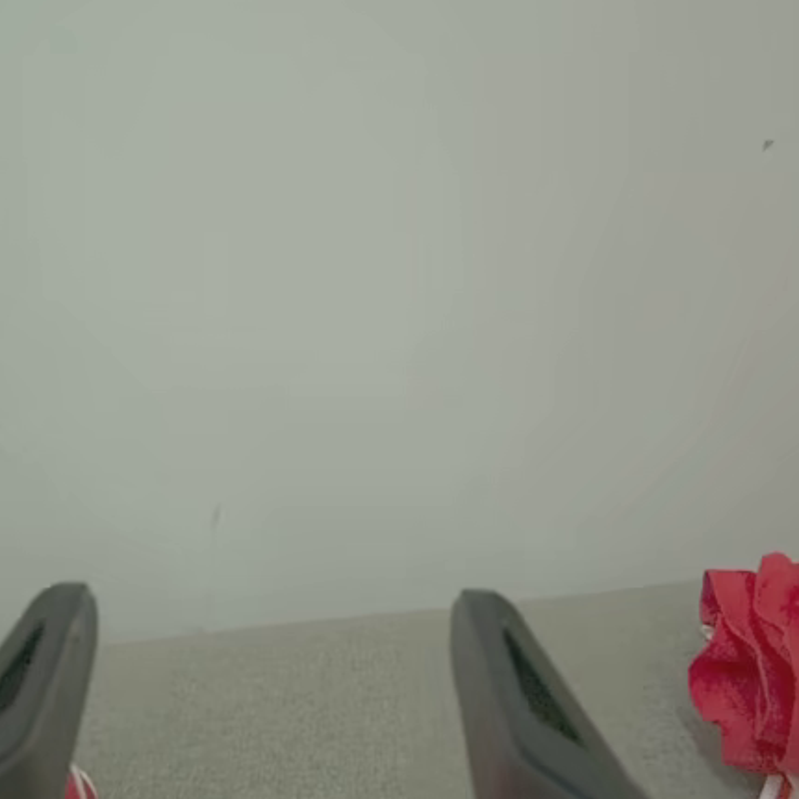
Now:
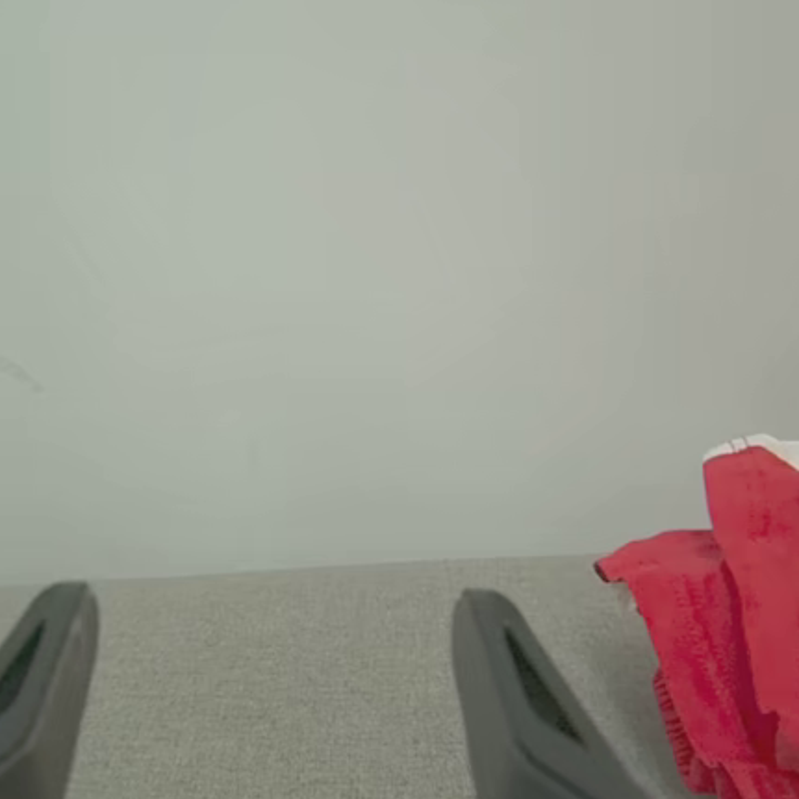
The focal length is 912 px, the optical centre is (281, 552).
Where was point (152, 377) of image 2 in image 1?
[108, 437]
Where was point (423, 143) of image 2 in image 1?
[366, 191]
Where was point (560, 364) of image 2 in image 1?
[518, 402]
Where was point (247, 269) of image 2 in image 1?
[197, 325]
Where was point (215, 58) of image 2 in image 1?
[153, 117]
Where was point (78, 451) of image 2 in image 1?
[37, 515]
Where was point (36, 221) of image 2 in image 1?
out of view
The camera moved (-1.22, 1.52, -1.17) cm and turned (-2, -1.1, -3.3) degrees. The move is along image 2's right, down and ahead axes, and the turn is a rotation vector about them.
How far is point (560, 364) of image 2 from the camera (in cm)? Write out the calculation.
Match in image 1: (518, 402)
Lens distortion: small
Without the rotation = (518, 402) rotated by (2, 1.1, 3.3) degrees = (548, 383)
Shift in y = 383 − 364 = 19 px
Pixels from centre = 383 − 552 = -169 px
Depth = (focal length × move down − pixels from centre × move ahead) ÷ shift = (912 × 1.52 − (-169) × (-1.17)) ÷ 19 = (1386.24 − 197.73) ÷ 19 = 1188.51 ÷ 19 = 62.6 cm
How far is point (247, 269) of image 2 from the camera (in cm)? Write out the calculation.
Match in image 1: (197, 325)
Lens distortion: small
Without the rotation = (197, 325) rotated by (2, 1.1, 3.3) degrees = (228, 287)
Shift in x = 228 − 247 = -19 px
Pixels from centre = 228 − 281 = -53 px
Depth = (focal length × move right − pixels from centre × move ahead) ÷ shift = (912 × (-1.22) − (-53) × (-1.17)) ÷ (-19) = (-1112.64 − 62.01) ÷ (-19) = -1174.65 ÷ (-19) = 61.8 cm
